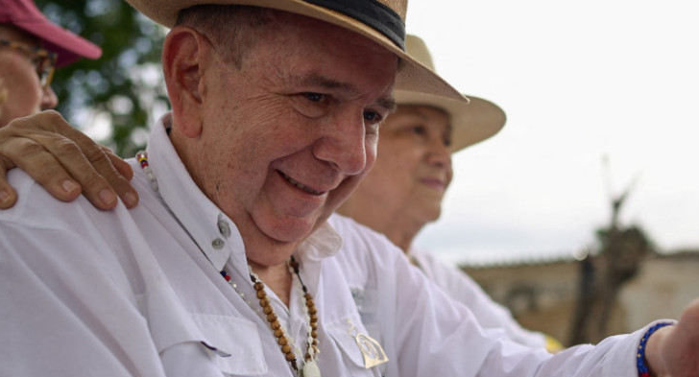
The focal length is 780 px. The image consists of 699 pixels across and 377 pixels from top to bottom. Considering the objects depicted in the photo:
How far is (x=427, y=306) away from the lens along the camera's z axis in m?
2.54

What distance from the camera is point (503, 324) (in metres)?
3.91

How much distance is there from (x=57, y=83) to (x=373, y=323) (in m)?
10.6

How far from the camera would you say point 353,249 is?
2.61 m

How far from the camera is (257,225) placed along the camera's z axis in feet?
6.41

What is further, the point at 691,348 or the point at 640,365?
the point at 640,365

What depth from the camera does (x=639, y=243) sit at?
12.8 m

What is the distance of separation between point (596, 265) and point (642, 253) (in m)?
1.17

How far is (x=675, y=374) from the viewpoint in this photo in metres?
1.47

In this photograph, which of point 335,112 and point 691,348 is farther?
point 335,112

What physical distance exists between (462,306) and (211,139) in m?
1.16

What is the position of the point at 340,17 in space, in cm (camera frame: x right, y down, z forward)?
(-2, -38, 175)

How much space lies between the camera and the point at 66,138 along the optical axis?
1795mm

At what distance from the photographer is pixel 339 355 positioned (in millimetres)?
2094

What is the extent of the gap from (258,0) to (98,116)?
1121 cm

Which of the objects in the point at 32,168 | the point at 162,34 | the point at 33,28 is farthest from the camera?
the point at 162,34

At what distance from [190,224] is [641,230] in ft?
42.8

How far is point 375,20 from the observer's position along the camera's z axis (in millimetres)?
1884

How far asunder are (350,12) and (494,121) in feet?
7.19

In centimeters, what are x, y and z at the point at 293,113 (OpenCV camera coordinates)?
(-13, -18, 184)

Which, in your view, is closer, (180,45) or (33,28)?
(180,45)

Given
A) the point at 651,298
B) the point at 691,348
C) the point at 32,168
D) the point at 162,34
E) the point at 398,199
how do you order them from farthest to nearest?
the point at 651,298
the point at 162,34
the point at 398,199
the point at 32,168
the point at 691,348

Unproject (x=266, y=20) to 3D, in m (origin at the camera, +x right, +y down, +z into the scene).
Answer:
(-0.19, -0.39, 1.83)
